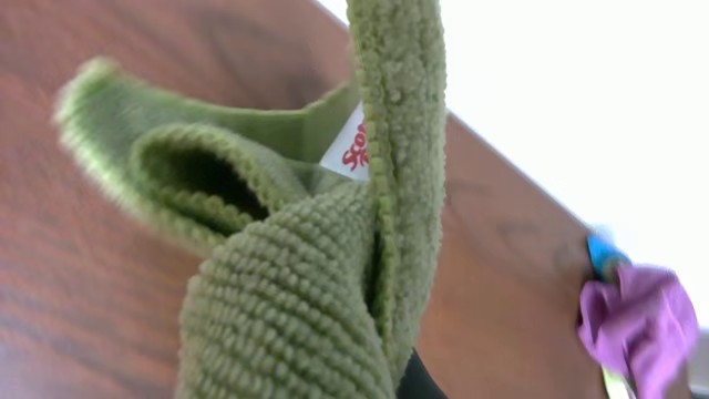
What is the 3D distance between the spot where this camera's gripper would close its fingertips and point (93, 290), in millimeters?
192

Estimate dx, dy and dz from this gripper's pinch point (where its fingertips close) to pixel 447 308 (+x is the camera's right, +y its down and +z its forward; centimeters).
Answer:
(9.5, 8.0, 28.1)

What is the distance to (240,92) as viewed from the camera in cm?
28.5

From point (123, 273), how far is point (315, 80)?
0.218 metres

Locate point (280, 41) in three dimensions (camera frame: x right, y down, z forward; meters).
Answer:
(-0.067, -0.140, 0.316)

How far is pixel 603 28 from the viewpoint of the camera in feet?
1.129

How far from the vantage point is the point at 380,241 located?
0.078 metres

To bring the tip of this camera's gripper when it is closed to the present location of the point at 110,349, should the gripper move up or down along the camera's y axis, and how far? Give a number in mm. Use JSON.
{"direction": "down", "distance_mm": 54}

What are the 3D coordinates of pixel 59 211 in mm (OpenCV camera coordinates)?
(-173, 6, 206)

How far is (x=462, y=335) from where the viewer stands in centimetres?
38.4

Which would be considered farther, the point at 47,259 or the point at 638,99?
the point at 638,99

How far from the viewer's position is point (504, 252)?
1.490 ft

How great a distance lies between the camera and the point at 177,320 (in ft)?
0.758

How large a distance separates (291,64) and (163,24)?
0.102 meters

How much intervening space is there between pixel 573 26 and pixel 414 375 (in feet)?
1.324

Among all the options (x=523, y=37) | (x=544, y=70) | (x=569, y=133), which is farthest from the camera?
(x=569, y=133)

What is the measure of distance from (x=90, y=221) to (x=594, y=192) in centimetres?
63.2

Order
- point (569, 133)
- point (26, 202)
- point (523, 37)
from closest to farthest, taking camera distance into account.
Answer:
point (26, 202), point (523, 37), point (569, 133)

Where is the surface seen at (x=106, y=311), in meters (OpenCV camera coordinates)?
(-0.148, 0.066, 0.211)

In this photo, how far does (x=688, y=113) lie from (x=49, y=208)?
59.5 cm

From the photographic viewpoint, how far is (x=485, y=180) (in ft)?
1.501

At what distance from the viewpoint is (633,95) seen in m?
0.399

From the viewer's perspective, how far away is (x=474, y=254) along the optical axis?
41.8 centimetres

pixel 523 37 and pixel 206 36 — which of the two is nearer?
pixel 206 36

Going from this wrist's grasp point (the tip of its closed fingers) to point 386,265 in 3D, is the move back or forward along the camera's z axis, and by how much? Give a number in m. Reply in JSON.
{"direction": "back", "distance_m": 0.019}

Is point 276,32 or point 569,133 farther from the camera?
point 569,133
